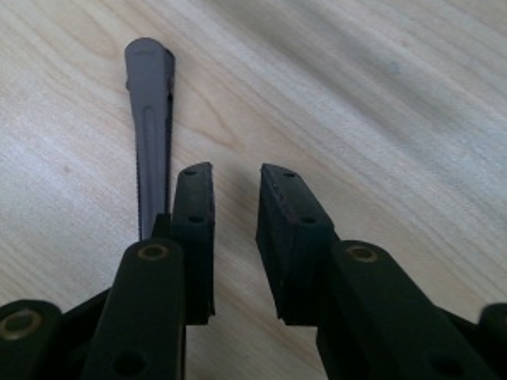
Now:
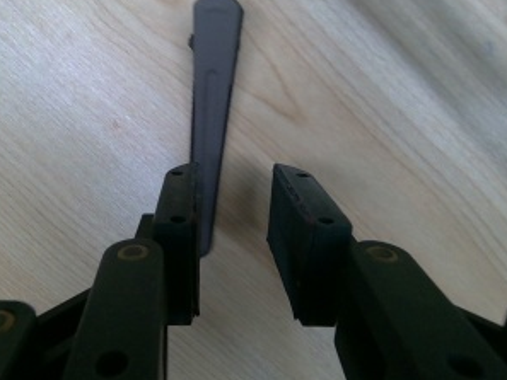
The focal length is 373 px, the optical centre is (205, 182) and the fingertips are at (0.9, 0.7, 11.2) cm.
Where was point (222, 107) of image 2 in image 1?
[161, 140]
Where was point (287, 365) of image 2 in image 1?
out of view
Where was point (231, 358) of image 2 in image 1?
out of view
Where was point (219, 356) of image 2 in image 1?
out of view
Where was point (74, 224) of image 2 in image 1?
[27, 273]
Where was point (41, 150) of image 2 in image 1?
out of view
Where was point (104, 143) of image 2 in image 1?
[56, 188]
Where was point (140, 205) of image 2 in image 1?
[95, 246]
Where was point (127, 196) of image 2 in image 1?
[80, 239]
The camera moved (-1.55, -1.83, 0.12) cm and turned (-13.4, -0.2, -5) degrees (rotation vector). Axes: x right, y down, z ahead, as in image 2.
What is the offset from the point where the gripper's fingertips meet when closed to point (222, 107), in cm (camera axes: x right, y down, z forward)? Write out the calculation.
In image 1: (161, 140)
Lens distortion: small
Without the rotation = (161, 140) rotated by (13.4, 0.2, 5) degrees = (168, 44)
Parallax in y = 44 - 107 = -63 px
Pixels from centre = 44 - 182 = -138 px
Depth = (focal length * move down - pixels from centre * move ahead) / parallax = (373 * (-1.83) - (-138) * 0.12) / (-63) = (-682.59 - (-16.56)) / (-63) = -666.03 / (-63) = 10.6 cm
Right of the camera = (x - centre x) * depth / focal length = (222 - 205) * 10.6 / 373 = 0.5 cm
Down from the camera = (y - centre y) * depth / focal length = (107 - 182) * 10.6 / 373 = -2.1 cm
Offset = (right, down, depth) - fingertips = (0.5, -2.1, 10.6) - (0.9, 0.7, 11.2) = (-0.4, -2.8, -0.6) cm
Would closing now pinch that exact spot? no
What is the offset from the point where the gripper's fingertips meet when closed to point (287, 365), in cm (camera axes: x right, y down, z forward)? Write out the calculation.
In image 1: out of view, so can't triangulate
Depth ~ 13.1 cm
Right of the camera = (x - centre x) * depth / focal length = (287 - 205) * 13.1 / 373 = 2.9 cm
Down from the camera = (y - centre y) * depth / focal length = (365 - 182) * 13.1 / 373 = 6.4 cm
Offset = (right, down, depth) - fingertips = (2.9, 6.4, 13.1) - (0.9, 0.7, 11.2) = (2.0, 5.7, 1.9) cm
Would closing now pinch that exact spot? no
